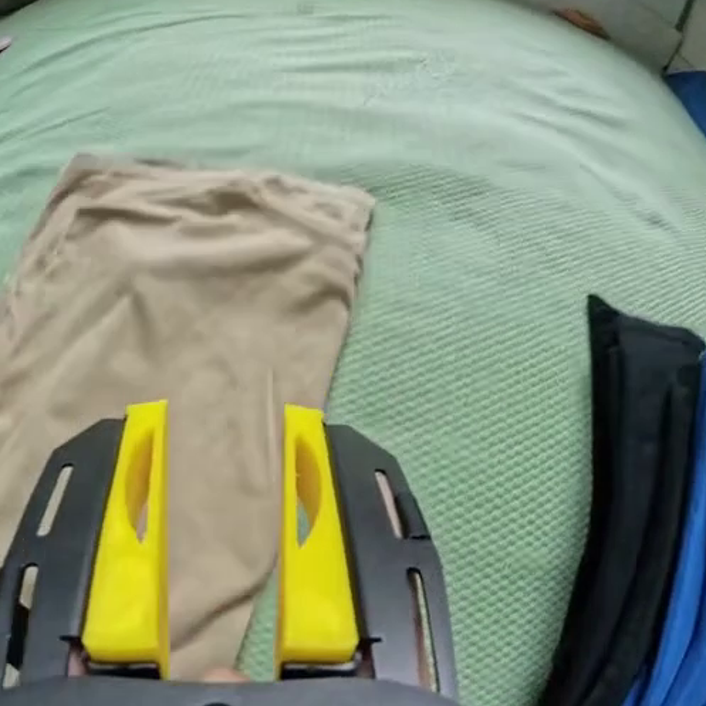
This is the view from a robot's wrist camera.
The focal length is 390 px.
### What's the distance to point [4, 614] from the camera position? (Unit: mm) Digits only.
40

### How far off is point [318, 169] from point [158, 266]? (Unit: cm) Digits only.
16.2

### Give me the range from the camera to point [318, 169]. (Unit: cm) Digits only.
33.4

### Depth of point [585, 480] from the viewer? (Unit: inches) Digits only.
9.9

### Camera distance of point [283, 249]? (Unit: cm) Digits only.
29.2

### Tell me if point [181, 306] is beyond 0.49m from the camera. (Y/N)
N.

